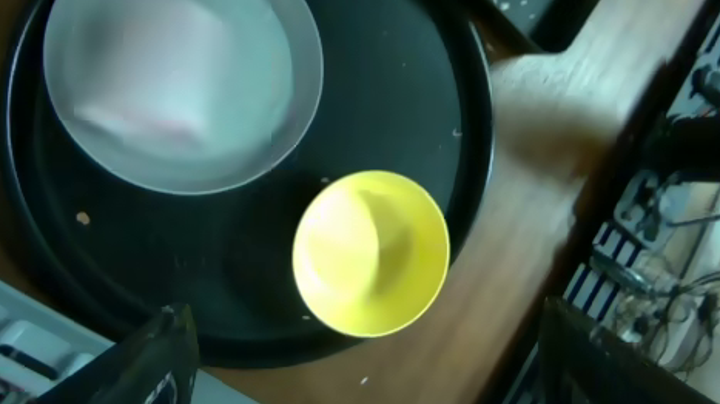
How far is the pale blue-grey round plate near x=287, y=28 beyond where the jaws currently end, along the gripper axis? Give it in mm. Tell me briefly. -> Around 319 mm forward.
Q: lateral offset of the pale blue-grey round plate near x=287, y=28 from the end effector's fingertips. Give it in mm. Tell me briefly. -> Just about 65 mm left.
